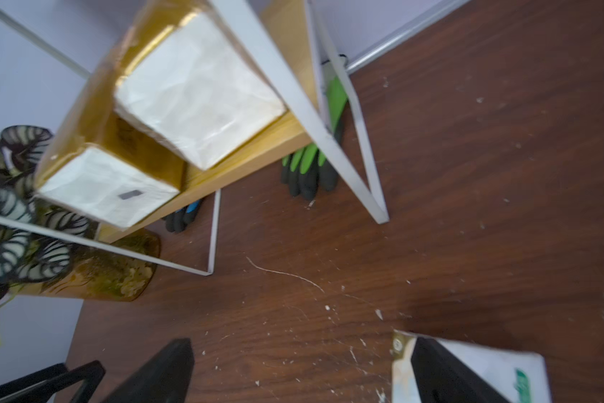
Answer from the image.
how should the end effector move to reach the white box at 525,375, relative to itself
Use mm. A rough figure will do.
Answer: 140 right; 58 down; 28 forward
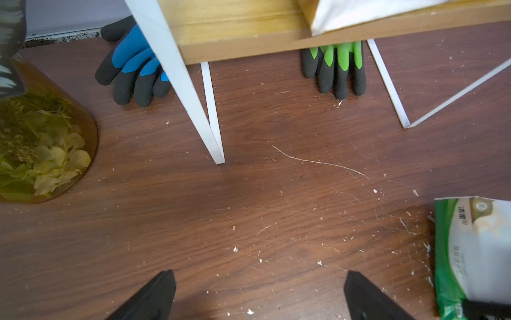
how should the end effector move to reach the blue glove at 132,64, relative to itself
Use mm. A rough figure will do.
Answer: 170 left; 102 up; 222 forward
